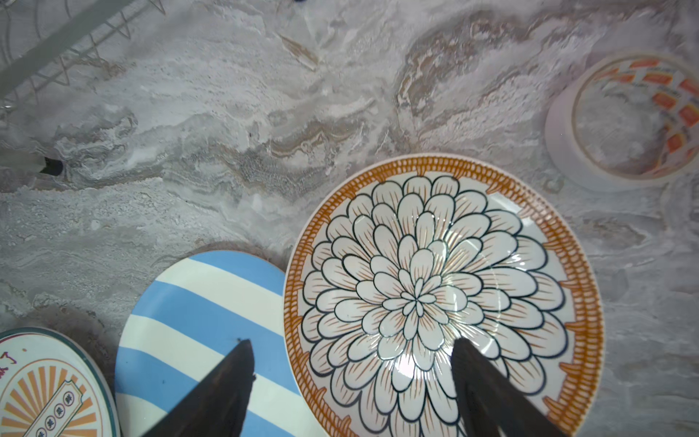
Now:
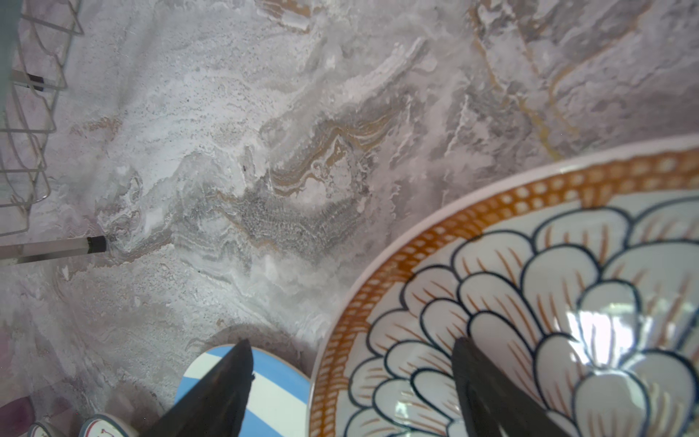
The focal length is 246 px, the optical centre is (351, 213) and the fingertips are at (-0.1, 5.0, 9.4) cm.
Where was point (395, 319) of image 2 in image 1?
[341, 221]
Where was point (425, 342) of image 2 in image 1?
[352, 238]
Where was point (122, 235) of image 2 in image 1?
[92, 163]
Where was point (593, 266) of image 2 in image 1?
[421, 204]
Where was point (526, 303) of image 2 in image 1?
[398, 221]
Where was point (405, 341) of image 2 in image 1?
[343, 236]
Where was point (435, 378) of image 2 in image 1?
[354, 259]
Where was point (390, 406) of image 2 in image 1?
[329, 272]
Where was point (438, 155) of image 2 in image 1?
[371, 153]
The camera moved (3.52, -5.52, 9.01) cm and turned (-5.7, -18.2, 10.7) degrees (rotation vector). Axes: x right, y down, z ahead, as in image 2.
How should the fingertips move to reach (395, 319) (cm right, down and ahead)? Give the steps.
Same point in image 1: (341, 221)
Lens distortion: small
Corrected for the turn = (341, 221) rotated by (5.7, 18.2, -10.7) degrees = (420, 191)
Disparity in y = 191 - 319 = -128 px
Pixels from centre = 191 - 213 = -22 px
Depth = (focal length × move down - pixels from centre × move ahead) / disparity = (246 × (-5.52) - (-22) × 9.01) / (-128) = (-1357.92 - (-198.22)) / (-128) = -1159.7 / (-128) = 9.1 cm
Right of the camera ≈ 1.6 cm
Down from the camera ≈ 3.7 cm
From the fingertips = (right, down, depth) - fingertips = (1.6, 3.7, 9.1) - (-0.1, 5.0, 9.4) = (1.7, -1.3, -0.3) cm
Between the fingers? maybe
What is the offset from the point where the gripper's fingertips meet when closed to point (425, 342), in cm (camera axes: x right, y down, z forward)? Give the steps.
Same point in image 1: (352, 238)
Lens distortion: small
Corrected for the turn = (352, 238) rotated by (5.7, 18.2, -10.7) degrees = (435, 206)
Disparity in y = 206 - 342 = -136 px
Pixels from centre = 206 - 213 = -7 px
Depth = (focal length × move down - pixels from centre × move ahead) / disparity = (246 × (-5.52) - (-7) × 9.01) / (-136) = (-1357.92 - (-63.07)) / (-136) = -1294.85 / (-136) = 9.5 cm
Right of the camera ≈ 2.9 cm
Down from the camera ≈ 4.7 cm
From the fingertips = (right, down, depth) - fingertips = (2.9, 4.7, 9.5) - (-0.1, 5.0, 9.4) = (3.0, -0.3, 0.1) cm
Between the fingers? maybe
